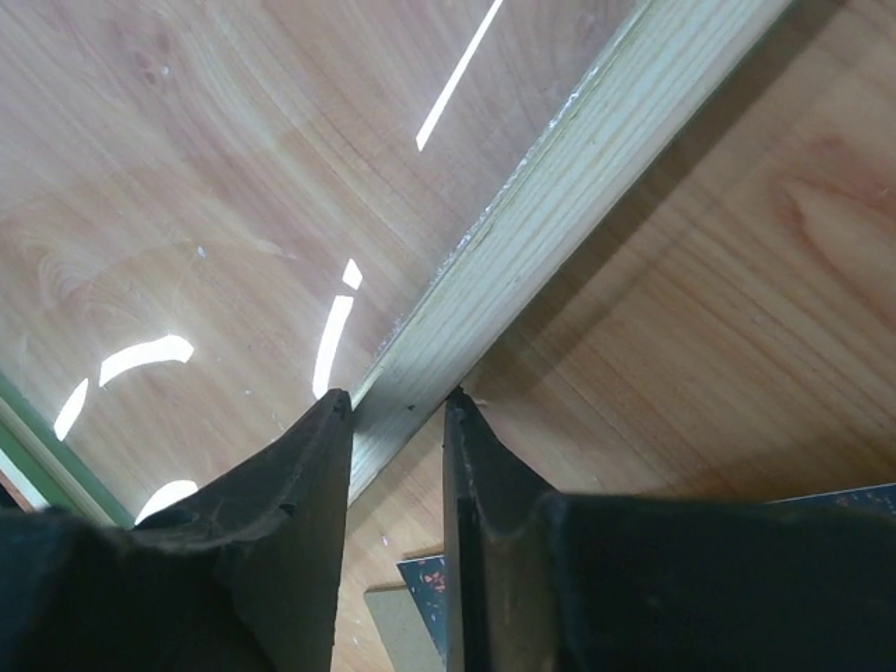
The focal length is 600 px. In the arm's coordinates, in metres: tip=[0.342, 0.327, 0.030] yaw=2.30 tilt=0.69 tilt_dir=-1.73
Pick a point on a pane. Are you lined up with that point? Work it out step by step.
Pane: at (174, 182)
Spot straight below the gripper: (390, 405)
Offset right in the image ~ -0.080 m
Offset up in the image ~ 0.050 m
Image right, in the arm's axes = (cos(yaw), sin(yaw)) = (cos(2.30), sin(2.30)) = (-0.666, 0.746)
Image up, in the arm's axes = (-sin(yaw), cos(yaw)) = (-0.746, -0.666)
Move = offset right * image right + offset up * image up = -0.080 * (-0.666, 0.746) + 0.050 * (-0.746, -0.666) = (0.016, -0.093) m
Target = tip + move = (0.342, 0.327) + (0.016, -0.093) = (0.358, 0.234) m
Distance to move = sqrt(0.016**2 + (-0.093)**2) = 0.094 m
Lined up (within 0.02 m)? 0.094 >= 0.02, so no
